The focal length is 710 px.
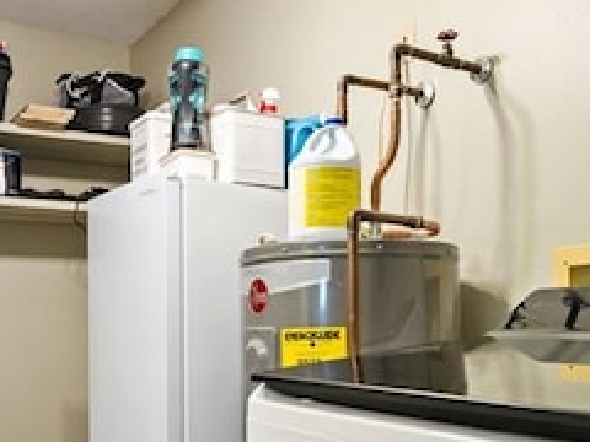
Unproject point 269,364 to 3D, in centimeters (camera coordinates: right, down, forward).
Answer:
(-6, 32, 154)

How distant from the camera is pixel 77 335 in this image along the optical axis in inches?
132

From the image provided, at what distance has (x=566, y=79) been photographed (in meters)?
1.63

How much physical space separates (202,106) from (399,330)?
968 millimetres

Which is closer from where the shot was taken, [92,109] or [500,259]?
[500,259]

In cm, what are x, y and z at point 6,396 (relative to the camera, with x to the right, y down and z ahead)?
(-133, 81, 310)

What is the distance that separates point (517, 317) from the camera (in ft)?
4.98

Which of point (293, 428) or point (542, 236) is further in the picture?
point (542, 236)

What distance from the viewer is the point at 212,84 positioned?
290cm

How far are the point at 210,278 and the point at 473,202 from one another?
2.24ft

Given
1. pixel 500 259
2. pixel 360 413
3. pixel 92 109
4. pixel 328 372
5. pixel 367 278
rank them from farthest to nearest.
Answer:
pixel 92 109 > pixel 500 259 > pixel 367 278 > pixel 328 372 > pixel 360 413

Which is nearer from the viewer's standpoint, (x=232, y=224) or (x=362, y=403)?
(x=362, y=403)

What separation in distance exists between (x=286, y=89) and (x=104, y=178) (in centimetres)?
141

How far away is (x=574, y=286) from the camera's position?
5.01 feet

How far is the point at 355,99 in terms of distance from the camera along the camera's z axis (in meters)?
2.21

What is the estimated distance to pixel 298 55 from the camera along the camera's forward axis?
2445 millimetres

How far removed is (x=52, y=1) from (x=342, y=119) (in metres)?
1.94

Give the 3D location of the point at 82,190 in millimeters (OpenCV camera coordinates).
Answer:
(-1021, -134, 3408)

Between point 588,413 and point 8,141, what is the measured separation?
115 inches

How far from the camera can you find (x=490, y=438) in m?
0.63

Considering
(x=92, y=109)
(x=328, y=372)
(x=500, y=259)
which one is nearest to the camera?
(x=328, y=372)

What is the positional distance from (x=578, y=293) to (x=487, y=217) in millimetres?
396

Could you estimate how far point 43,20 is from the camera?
11.0 ft
